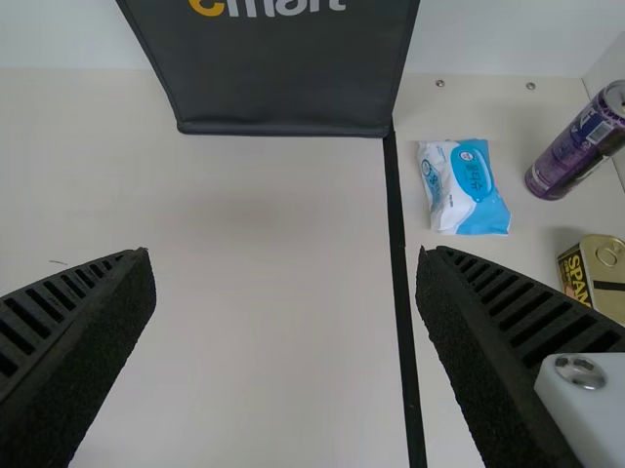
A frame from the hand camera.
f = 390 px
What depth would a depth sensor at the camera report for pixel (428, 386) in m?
0.40
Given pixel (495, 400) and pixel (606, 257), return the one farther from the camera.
pixel (606, 257)
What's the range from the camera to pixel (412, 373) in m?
0.41
